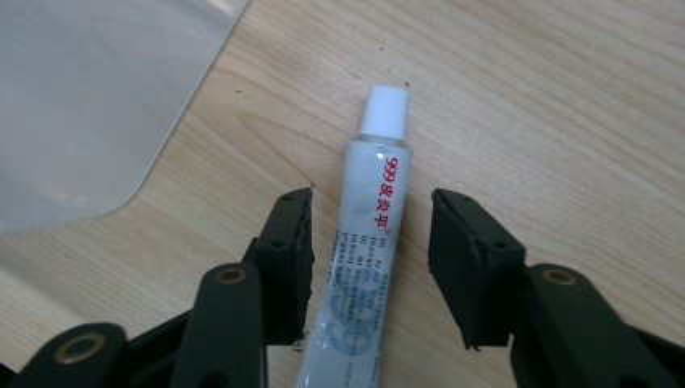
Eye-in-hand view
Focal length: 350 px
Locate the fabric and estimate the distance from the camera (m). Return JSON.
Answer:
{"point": null, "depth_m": null}
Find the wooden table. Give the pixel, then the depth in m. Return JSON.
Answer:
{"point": [566, 104], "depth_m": 0.12}
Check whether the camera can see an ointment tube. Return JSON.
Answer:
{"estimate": true}
